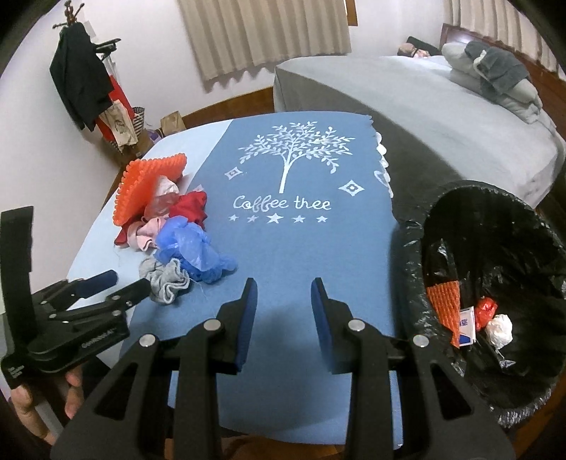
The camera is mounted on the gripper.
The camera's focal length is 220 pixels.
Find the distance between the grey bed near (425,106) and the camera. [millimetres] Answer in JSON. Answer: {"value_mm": 525}
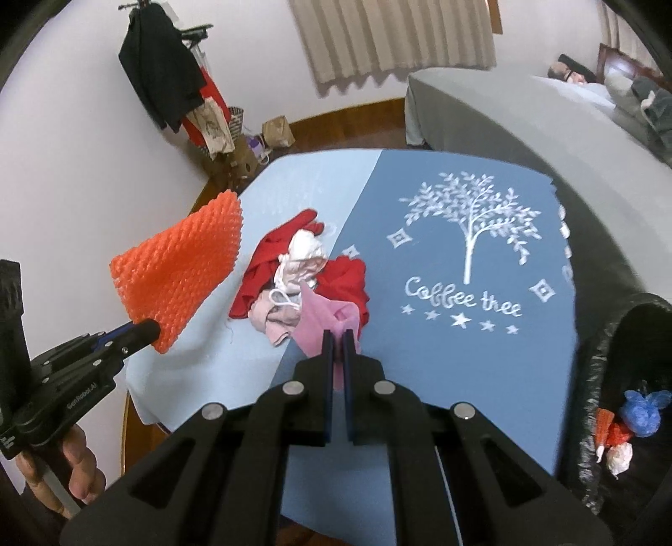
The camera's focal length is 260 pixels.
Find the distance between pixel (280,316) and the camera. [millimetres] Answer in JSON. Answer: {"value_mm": 259}
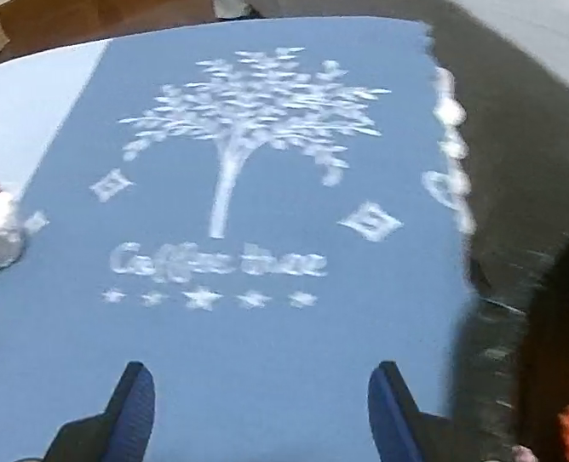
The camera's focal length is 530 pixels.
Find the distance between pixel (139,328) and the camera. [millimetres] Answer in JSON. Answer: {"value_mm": 285}
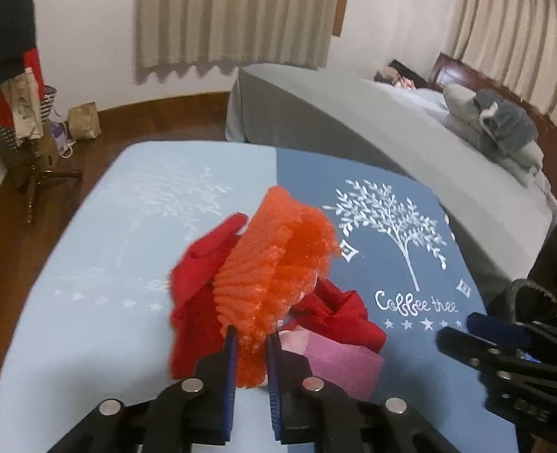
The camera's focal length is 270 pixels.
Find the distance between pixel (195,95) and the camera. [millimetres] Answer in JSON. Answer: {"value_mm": 1847}
